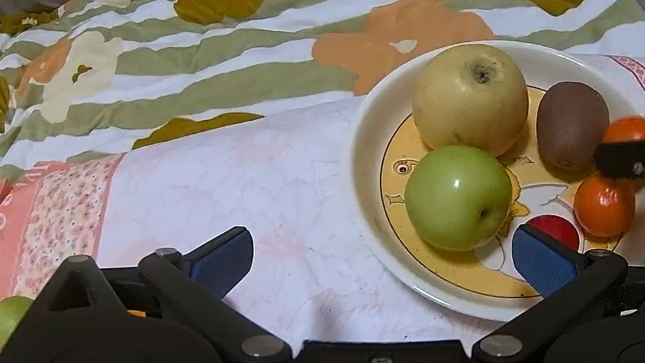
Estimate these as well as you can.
<question>Splitting the picture with one vertical line so the yellow apple at x=470, y=92 and the red cherry tomato at x=567, y=229 land on different sides, which side gets the red cherry tomato at x=567, y=229: left or right?</question>
<answer>Right</answer>
<question>Which way would a fan aimed from the yellow apple at x=470, y=92 at the red cherry tomato at x=567, y=229 push the air, left or right as seen by the camera?</question>
<answer>Right</answer>
<question>Should a centred tool travel towards or away from the left side of the frame to grab the green apple at x=458, y=188?</question>
<answer>Away from</answer>
<question>Scrolling through this picture from its lower end, which of the red cherry tomato at x=567, y=229 or the yellow apple at x=470, y=92 do you come across first?</question>
<answer>The red cherry tomato</answer>
